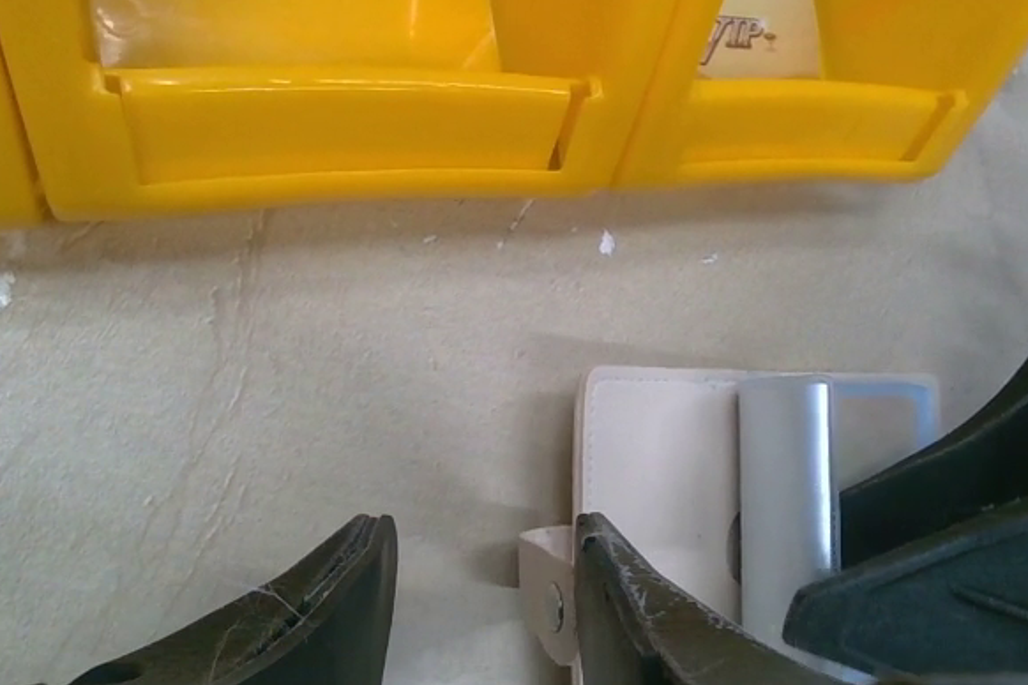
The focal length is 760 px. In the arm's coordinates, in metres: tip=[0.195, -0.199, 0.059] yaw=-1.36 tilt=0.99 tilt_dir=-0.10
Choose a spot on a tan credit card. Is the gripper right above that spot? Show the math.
Tan credit card: pixel (762, 37)
Spot straight below the gripper: (407, 520)
Gap right in the image ≈ 0.110 m
Gap up in the image ≈ 0.150 m
Image right, in the arm's axes = (cos(yaw), sin(yaw)) = (cos(-1.36), sin(-1.36)) = (0.209, -0.978)
Image up, in the arm's axes = (-sin(yaw), cos(yaw)) = (0.978, 0.209)
Move = gap right × image right + gap up × image up = 0.110 × (0.209, -0.978) + 0.150 × (0.978, 0.209) = (0.170, -0.076) m
New position = tip + move = (0.195, -0.199) + (0.170, -0.076) = (0.365, -0.275) m
Distance to move = √(0.170² + (-0.076)²) = 0.186 m
Lined up (within 0.02 m)? 0.186 ≥ 0.02, so no
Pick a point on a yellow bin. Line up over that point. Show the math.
Yellow bin: pixel (221, 90)
Spot straight below the gripper: (407, 520)
Gap right in the image ≈ -0.050 m
Gap up in the image ≈ 0.080 m
Image right, in the arm's axes = (cos(yaw), sin(yaw)) = (cos(-1.36), sin(-1.36)) = (0.209, -0.978)
Image up, in the arm's axes = (-sin(yaw), cos(yaw)) = (0.978, 0.209)
Move = gap right × image right + gap up × image up = -0.050 × (0.209, -0.978) + 0.080 × (0.978, 0.209) = (0.068, 0.066) m
New position = tip + move = (0.195, -0.199) + (0.068, 0.066) = (0.263, -0.133) m
Distance to move = √(0.068² + 0.066²) = 0.095 m
Lined up to begin with (within 0.02 m)? 0.095 ≥ 0.02, so no
